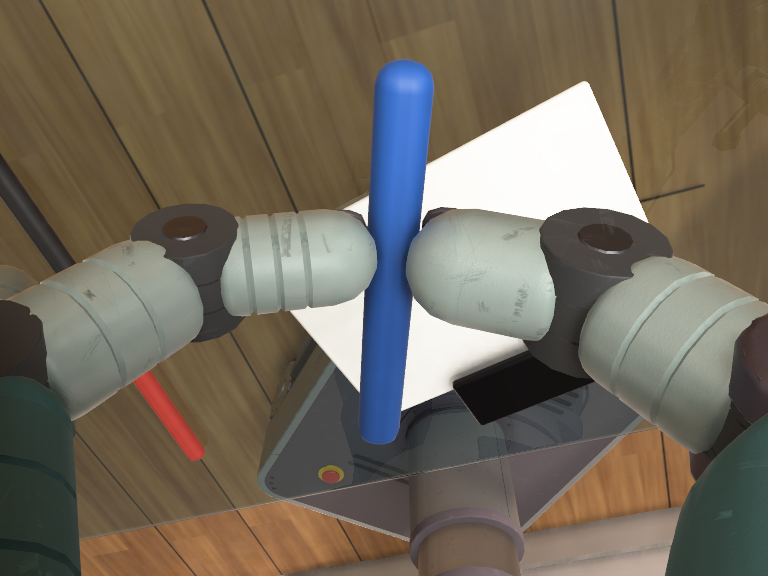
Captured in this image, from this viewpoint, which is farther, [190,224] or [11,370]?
[190,224]

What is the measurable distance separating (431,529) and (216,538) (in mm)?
1073

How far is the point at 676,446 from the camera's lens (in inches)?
63.65

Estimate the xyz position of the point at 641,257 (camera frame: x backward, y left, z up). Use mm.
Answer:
(-155, -59, 7)

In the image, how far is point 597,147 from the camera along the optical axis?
369mm

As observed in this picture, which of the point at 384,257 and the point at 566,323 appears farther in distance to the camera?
the point at 384,257

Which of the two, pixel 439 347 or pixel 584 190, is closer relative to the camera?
pixel 584 190

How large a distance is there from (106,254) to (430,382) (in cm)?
33.9

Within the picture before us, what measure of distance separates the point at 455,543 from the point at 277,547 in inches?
42.20

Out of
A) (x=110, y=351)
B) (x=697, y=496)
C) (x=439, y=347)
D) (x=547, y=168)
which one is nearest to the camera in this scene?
(x=697, y=496)

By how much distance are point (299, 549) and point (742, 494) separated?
1922 mm

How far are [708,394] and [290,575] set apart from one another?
6.574 feet

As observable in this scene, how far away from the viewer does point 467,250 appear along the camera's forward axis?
16.3cm

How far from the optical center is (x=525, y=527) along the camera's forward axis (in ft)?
4.42

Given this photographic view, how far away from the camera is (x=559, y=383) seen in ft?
1.48

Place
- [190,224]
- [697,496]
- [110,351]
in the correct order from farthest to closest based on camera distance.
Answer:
[190,224] > [110,351] > [697,496]

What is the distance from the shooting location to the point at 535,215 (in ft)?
1.29

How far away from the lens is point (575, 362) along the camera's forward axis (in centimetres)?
16.5

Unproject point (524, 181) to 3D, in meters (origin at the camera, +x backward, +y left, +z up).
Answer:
(-0.381, -0.079, 0.060)

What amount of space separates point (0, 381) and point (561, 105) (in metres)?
0.31

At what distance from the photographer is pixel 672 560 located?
10.9 centimetres

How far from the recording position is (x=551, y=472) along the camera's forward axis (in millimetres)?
1251

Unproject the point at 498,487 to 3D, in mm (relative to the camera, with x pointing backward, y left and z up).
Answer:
(-1020, -172, -299)
